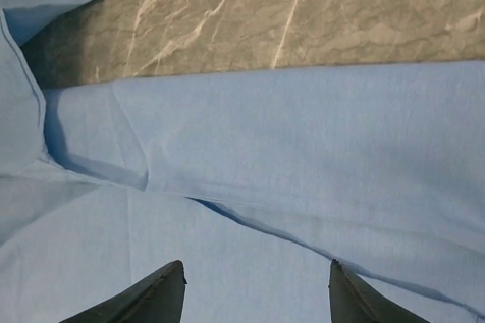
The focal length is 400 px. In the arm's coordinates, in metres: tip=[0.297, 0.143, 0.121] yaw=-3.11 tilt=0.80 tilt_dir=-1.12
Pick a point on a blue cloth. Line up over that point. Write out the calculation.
Blue cloth: pixel (436, 177)
Spot straight below the gripper: (330, 225)
Offset right in the picture ≈ 0.060 m
Offset up in the picture ≈ 0.031 m
Picture right, in the arm's axes = (cos(yaw), sin(yaw)) = (cos(-3.11), sin(-3.11)) = (-1.000, -0.032)
Picture up, in the arm's axes = (-sin(yaw), cos(yaw)) = (0.032, -1.000)
Move = offset right × picture right + offset up × picture up = 0.060 × (-1.000, -0.032) + 0.031 × (0.032, -1.000) = (-0.059, -0.033) m
New position = tip + move = (0.297, 0.143) + (-0.059, -0.033) = (0.238, 0.110) m
Distance to move = √((-0.059)² + (-0.033)²) = 0.068 m
Lined up already (within 0.02 m)? 0.068 ≥ 0.02, so no
